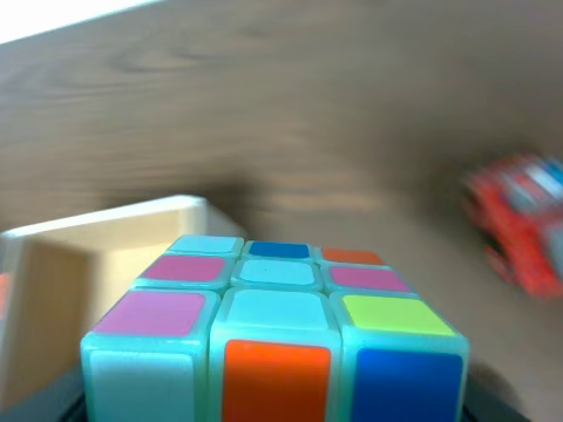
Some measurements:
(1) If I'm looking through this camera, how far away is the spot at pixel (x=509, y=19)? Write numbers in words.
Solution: Thirty-seven centimetres.
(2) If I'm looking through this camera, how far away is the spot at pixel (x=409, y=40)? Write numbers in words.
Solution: Thirty-nine centimetres.
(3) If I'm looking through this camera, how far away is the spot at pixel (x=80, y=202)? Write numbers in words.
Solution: Forty-five centimetres.
